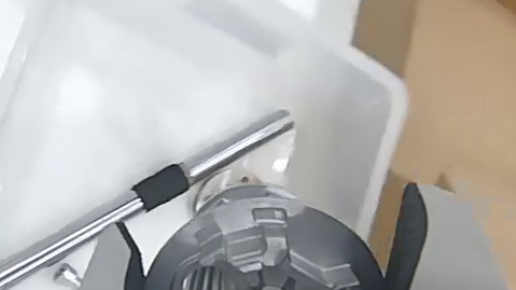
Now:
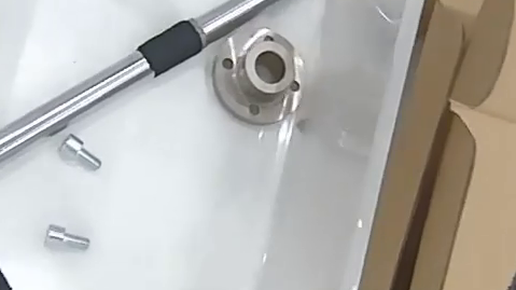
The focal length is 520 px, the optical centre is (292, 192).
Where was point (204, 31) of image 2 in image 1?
[190, 174]
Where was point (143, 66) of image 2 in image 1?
[137, 204]
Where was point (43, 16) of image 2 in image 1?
[49, 155]
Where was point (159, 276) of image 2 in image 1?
out of view
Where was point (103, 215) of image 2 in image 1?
out of view
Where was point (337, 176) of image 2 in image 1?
out of view
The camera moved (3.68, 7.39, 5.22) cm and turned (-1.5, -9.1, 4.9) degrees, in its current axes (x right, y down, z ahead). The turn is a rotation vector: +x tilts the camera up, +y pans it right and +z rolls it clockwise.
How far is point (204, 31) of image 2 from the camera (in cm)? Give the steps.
Match in image 1: (190, 174)
Lens distortion: small
With the camera's turn undone = (190, 174) rotated by (1.5, 9.1, -4.9) degrees = (272, 166)
Shift in y = 166 − 31 = 135 px
Pixels from centre = 166 − 192 = -26 px
Depth = (focal length × move down − pixels from centre × move ahead) ÷ shift = (520 × 7.39 − (-26) × 5.22) ÷ 135 = (3842.8 − (-135.72)) ÷ 135 = 3978.52 ÷ 135 = 29.5 cm
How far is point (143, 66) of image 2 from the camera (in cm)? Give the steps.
Match in image 1: (137, 204)
Lens distortion: small
With the camera's turn undone = (137, 204) rotated by (1.5, 9.1, -4.9) degrees = (224, 199)
Shift in y = 199 − 66 = 133 px
Pixels from centre = 199 − 192 = 7 px
Depth = (focal length × move down − pixels from centre × move ahead) ÷ shift = (520 × 7.39 − 7 × 5.22) ÷ 133 = (3842.8 − 36.54) ÷ 133 = 3806.26 ÷ 133 = 28.6 cm
